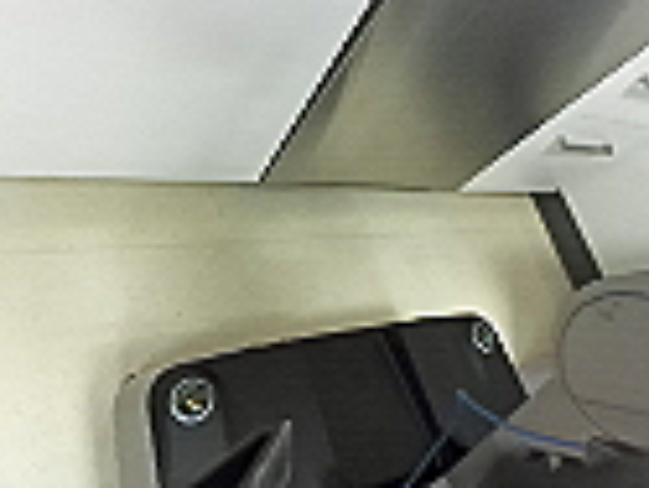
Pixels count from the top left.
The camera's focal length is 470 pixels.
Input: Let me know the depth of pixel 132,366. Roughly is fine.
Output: 86 cm
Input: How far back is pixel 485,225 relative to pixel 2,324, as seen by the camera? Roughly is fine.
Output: 66 cm
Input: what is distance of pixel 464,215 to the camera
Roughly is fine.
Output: 144 cm
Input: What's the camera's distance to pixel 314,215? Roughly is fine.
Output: 118 cm
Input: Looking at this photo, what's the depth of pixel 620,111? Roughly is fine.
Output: 112 cm
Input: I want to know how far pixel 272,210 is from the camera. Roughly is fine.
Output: 112 cm
